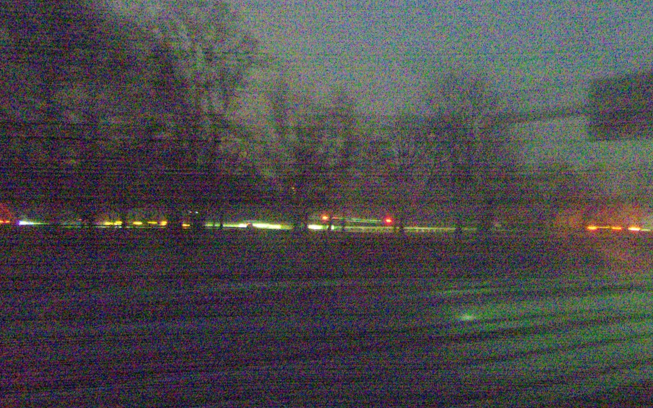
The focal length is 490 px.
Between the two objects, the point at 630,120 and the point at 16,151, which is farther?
the point at 16,151

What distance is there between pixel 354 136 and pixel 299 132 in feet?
13.2

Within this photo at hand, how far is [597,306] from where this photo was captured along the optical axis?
115 inches

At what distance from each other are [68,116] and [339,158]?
14234 mm

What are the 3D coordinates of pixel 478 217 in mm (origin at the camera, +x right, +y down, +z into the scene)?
(7190, 600, 22422)

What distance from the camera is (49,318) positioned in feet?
38.5

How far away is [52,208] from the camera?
68.4ft

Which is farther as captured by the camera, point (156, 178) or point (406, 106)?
point (156, 178)

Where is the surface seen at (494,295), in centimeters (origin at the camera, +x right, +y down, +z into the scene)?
(96, 50, 268)

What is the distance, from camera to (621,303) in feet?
10.0

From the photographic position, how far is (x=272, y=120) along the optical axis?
24935 mm

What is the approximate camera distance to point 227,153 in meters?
26.4

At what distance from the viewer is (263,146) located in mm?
27864

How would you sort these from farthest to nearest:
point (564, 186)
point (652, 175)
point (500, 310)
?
point (564, 186), point (652, 175), point (500, 310)

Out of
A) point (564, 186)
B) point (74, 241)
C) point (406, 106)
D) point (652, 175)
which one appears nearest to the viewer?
point (406, 106)

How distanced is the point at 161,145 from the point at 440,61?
17991 millimetres

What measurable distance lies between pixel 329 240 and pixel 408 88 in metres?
46.7

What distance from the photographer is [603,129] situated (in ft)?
62.3

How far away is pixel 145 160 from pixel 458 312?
64.1 feet

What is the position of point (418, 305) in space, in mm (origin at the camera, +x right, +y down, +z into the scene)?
(446, 466, 2282)

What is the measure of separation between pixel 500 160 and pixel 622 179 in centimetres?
3243

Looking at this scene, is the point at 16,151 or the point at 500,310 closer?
the point at 500,310

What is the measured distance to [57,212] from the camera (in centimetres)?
2097
